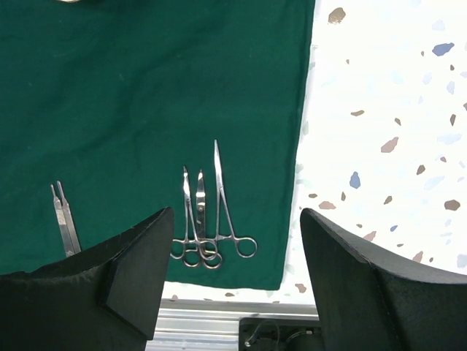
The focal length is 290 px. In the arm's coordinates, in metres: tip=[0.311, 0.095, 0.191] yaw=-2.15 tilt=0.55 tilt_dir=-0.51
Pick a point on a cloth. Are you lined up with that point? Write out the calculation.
Cloth: at (120, 93)
Spot straight below the gripper: (244, 143)
Error right in the picture ≈ -0.131 m
Error up in the picture ≈ 0.054 m
Picture right, in the arm's axes = (cos(yaw), sin(yaw)) = (cos(-2.15), sin(-2.15)) = (-0.547, -0.837)
Picture up, in the arm's axes = (-sin(yaw), cos(yaw)) = (0.837, -0.547)
Move = error right * picture right + error up * picture up = -0.131 * (-0.547, -0.837) + 0.054 * (0.837, -0.547) = (0.117, 0.080) m
New position = tip + move = (0.311, 0.095) + (0.117, 0.080) = (0.428, 0.175) m
Distance to move = sqrt(0.117^2 + 0.080^2) = 0.142 m
Lined up (within 0.02 m)? 0.142 >= 0.02, so no
